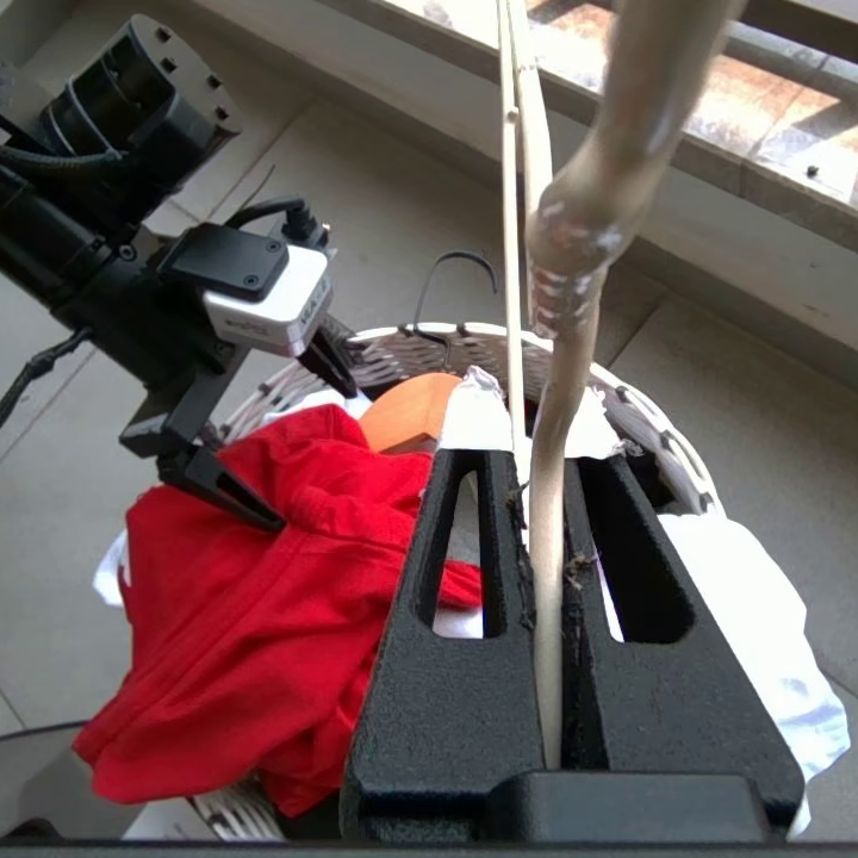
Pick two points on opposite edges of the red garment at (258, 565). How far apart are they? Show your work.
Real size ≈ 20.6 cm
Opposite edges: (195, 794), (300, 413)
Apparent size = √((300 - 195)² + (794 - 413)²) = 395 px
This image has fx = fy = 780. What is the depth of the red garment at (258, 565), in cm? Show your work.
Distance from the camera = focal length × real size / apparent size = 780 × 20.6 / 395 = 40.7 cm
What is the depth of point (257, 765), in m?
0.396
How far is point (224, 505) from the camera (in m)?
0.370
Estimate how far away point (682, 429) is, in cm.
77.1
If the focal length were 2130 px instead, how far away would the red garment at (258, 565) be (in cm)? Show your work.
Distance from the camera = focal length × real size / apparent size = 2130 × 20.6 / 395 = 111.1 cm
